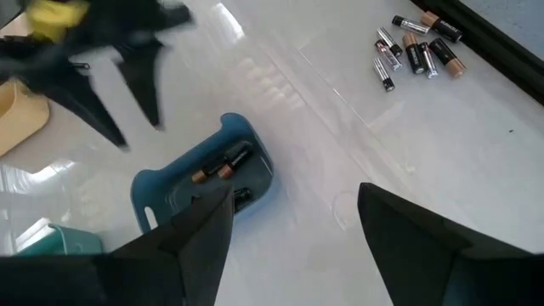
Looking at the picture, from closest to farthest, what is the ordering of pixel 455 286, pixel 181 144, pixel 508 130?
pixel 455 286 < pixel 508 130 < pixel 181 144

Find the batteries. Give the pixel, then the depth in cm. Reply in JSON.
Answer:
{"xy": [418, 49], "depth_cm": 31.2}

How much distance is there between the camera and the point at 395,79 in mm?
321

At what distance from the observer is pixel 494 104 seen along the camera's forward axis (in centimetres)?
28.3

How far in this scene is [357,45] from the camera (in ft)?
1.143

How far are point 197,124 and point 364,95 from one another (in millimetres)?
220

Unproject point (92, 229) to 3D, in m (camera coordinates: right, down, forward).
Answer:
(-0.247, 0.106, 0.380)

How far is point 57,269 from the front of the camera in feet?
0.114

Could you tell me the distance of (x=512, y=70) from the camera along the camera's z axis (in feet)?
0.924

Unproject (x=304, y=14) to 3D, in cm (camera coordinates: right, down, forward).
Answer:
(4.8, -19.4, 38.7)

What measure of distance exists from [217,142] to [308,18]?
8.46 inches

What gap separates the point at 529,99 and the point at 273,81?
0.904ft

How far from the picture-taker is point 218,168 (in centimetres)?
34.0

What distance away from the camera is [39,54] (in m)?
0.185

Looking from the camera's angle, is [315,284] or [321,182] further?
[321,182]

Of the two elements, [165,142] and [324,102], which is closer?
[324,102]

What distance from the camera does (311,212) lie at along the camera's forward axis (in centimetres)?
30.3

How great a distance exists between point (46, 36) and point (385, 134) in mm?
311
